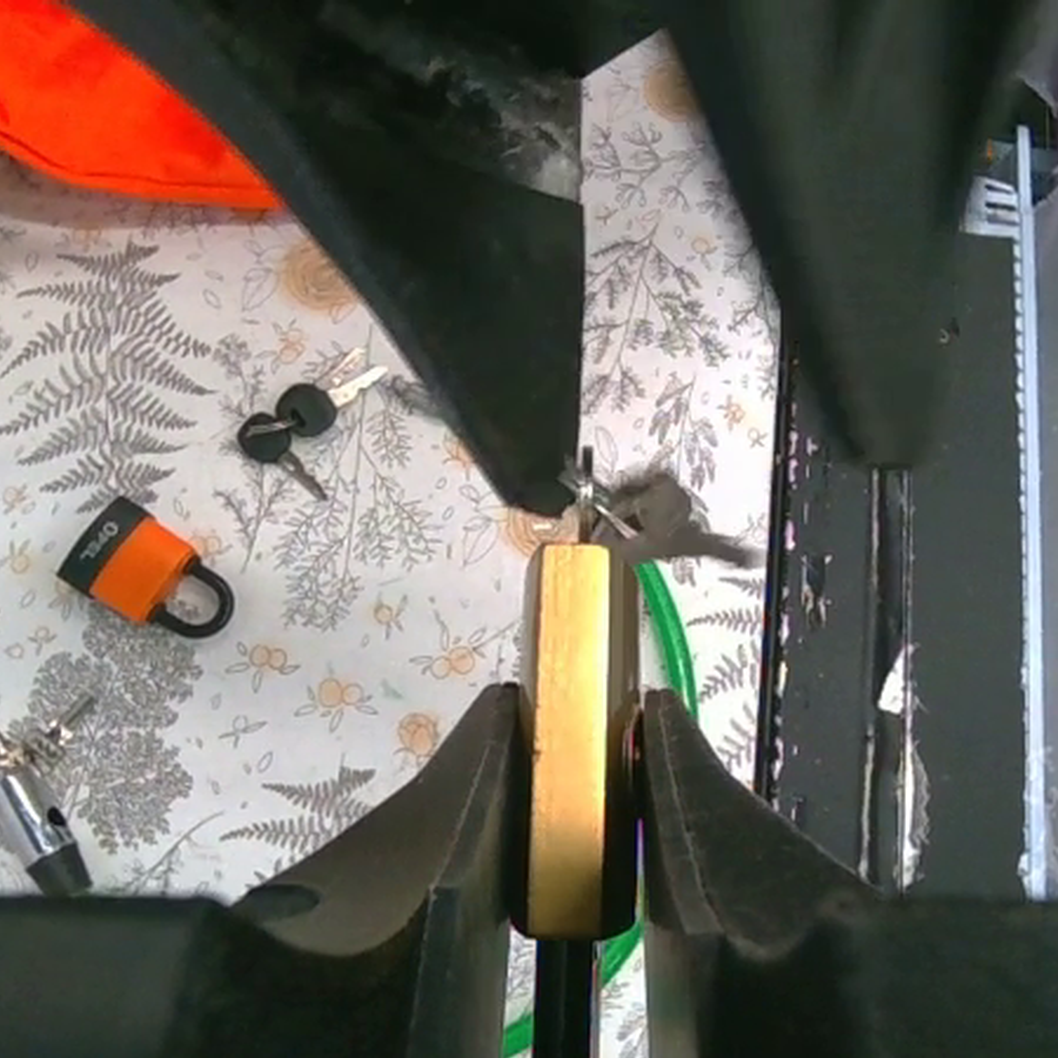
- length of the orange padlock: 0.072 m
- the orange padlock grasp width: 0.041 m
